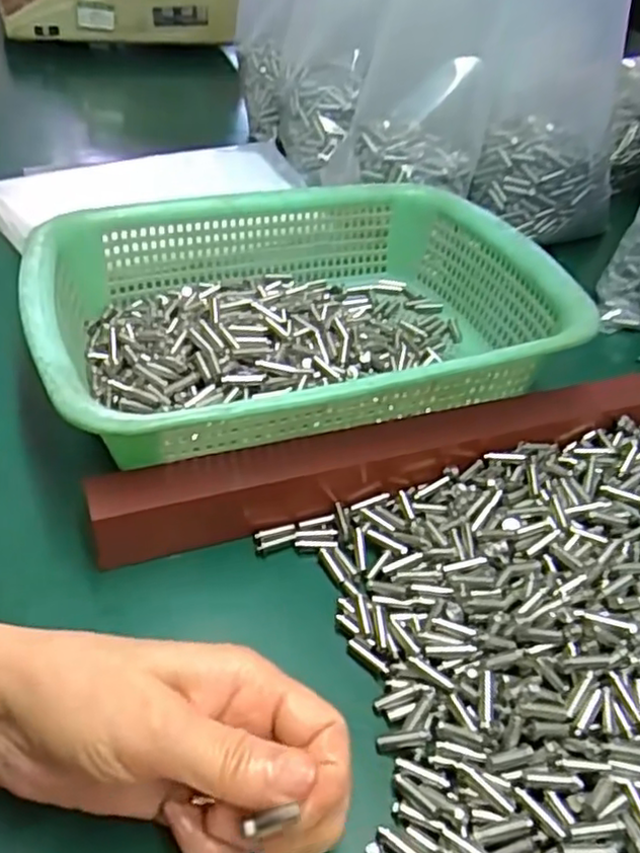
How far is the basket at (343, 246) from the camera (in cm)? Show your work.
Edges: (33, 360), (554, 260)
Real size ≈ 32.7 cm
Size in pixels = √((554 - 33)² + (360 - 260)²) = 531 px
Focal length ≈ 670 px
Depth = focal length · real size / size in pixels = 670 · 32.7 / 531 = 41.3 cm
